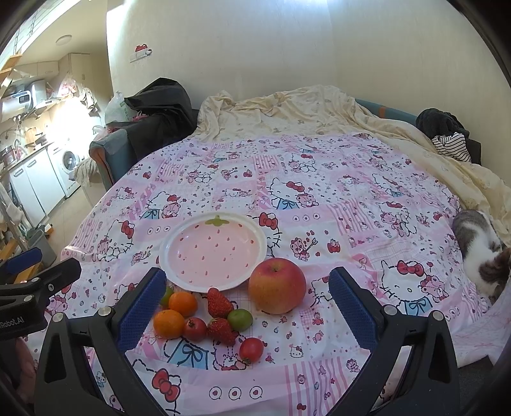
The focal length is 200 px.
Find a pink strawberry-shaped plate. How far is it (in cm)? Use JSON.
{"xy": [255, 234], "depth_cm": 37.4}
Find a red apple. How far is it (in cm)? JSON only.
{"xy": [277, 285], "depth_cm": 23.4}
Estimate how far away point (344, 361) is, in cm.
16.7
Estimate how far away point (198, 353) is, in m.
0.19
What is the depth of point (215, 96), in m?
1.33
